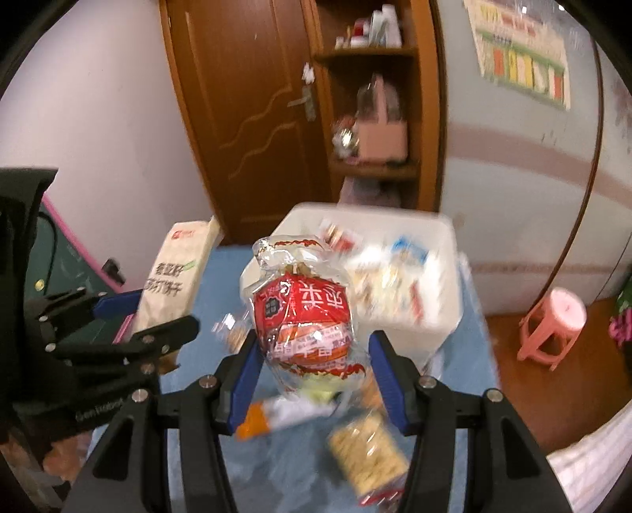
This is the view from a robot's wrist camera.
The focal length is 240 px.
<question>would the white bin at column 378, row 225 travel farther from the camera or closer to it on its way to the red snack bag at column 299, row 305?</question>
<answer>closer</answer>
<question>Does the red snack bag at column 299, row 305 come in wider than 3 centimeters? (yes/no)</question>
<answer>yes</answer>
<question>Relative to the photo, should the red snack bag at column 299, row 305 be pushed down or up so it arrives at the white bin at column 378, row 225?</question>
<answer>up</answer>
